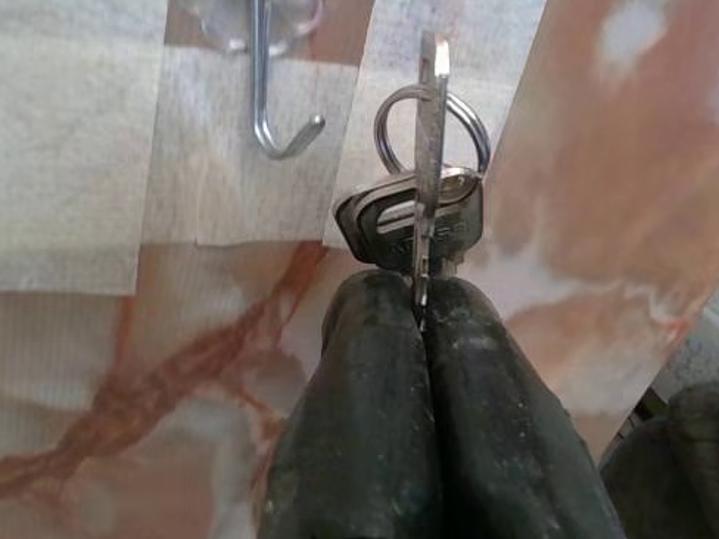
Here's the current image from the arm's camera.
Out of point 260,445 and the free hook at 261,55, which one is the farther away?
point 260,445
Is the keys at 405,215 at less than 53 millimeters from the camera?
No
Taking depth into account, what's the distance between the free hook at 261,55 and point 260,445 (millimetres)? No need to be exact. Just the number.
97
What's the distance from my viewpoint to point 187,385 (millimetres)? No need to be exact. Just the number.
130
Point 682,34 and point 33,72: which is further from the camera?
point 682,34
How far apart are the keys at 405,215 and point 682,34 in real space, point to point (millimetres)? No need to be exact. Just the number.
77
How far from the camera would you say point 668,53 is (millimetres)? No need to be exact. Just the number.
129
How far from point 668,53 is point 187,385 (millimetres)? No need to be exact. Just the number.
128
